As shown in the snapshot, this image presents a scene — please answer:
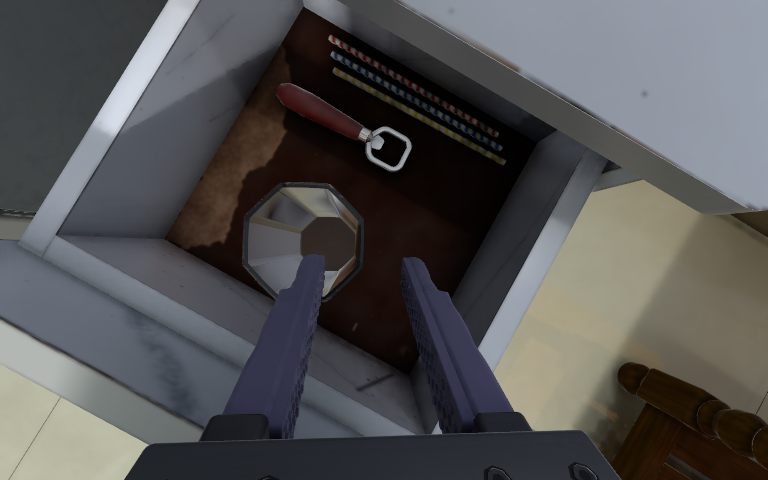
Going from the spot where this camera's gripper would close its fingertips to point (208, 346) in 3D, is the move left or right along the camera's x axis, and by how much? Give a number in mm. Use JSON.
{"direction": "left", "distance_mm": 103}

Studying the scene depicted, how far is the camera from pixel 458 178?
0.318m

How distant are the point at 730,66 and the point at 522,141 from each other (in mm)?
192

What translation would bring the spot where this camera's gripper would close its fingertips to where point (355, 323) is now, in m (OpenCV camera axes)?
(-0.017, 0.067, 0.143)

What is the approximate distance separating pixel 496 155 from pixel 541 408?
1.960 ft

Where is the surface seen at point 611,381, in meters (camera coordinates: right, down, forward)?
(0.485, 0.302, 0.660)

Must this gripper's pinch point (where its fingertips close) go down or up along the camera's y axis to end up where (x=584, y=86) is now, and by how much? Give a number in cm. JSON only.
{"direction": "up", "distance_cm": 8.0}

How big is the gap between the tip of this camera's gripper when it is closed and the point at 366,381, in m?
0.122

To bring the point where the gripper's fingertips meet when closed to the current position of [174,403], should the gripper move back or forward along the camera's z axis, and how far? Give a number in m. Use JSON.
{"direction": "back", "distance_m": 0.020}

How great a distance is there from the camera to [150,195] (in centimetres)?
25.9

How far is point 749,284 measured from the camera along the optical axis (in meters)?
0.677

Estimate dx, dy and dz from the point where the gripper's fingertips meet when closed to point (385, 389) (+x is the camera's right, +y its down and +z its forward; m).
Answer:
(0.012, 0.104, 0.082)

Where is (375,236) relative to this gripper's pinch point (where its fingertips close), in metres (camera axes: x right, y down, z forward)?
(0.003, -0.020, 0.146)

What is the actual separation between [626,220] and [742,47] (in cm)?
65.6

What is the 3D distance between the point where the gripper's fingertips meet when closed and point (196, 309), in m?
0.125

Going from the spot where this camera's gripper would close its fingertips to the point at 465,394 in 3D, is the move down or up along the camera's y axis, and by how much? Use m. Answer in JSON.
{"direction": "down", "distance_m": 0.024}

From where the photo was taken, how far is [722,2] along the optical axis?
0.132 m

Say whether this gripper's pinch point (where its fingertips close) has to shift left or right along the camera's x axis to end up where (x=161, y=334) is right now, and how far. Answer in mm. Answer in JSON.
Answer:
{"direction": "left", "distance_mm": 126}

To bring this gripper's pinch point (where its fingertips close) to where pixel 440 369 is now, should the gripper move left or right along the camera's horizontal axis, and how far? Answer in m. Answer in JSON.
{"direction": "right", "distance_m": 0.028}

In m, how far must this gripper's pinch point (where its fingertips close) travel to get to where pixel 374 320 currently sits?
0.158
